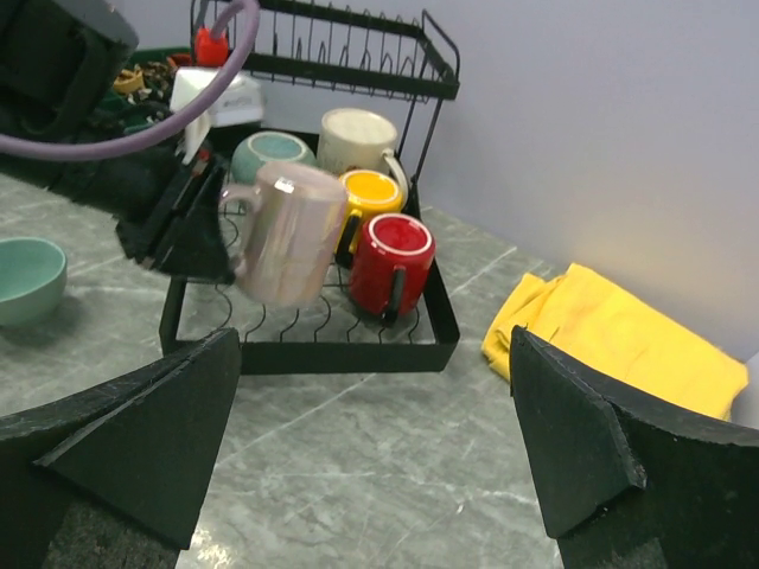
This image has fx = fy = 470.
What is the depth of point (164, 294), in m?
0.52
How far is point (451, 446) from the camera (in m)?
0.46
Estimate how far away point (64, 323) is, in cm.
46.9
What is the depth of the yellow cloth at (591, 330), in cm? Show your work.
Physical span: about 30.7 cm
Edges: (499, 313), (729, 357)
Span in pixels = sqrt((729 - 499)^2 + (357 - 313)^2) = 234 px
Distance = focal length * physical span / span in pixels = 470 * 30.7 / 234 = 61.7 cm
